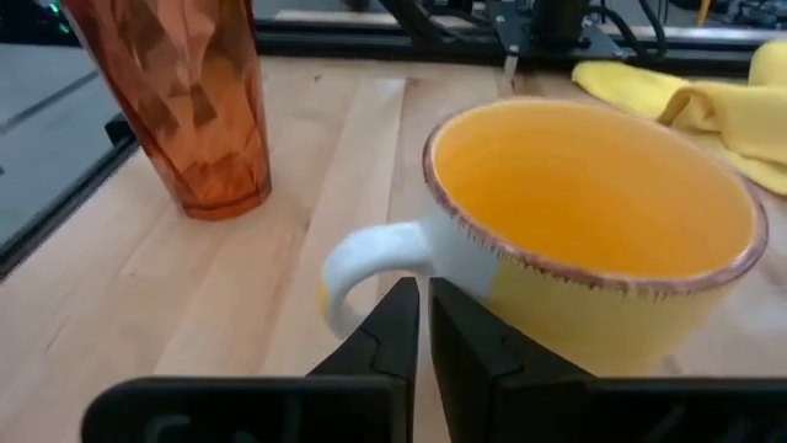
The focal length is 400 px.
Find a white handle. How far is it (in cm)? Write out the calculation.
Pixel: (381, 247)
Edge pixels: (323, 306), (419, 226)
Apparent size = sqrt((419 - 323)**2 + (306 - 226)**2) = 125 px
Actual size ~ 3.6 cm
Depth = focal length * actual size / apparent size = 400 * 3.6 / 125 = 11.5 cm
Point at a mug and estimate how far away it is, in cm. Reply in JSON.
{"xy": [592, 227], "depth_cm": 13.8}
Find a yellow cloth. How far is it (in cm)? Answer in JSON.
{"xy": [731, 116], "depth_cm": 29.7}
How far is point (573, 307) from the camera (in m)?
0.08
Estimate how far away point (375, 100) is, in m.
0.37
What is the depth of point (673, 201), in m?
0.12
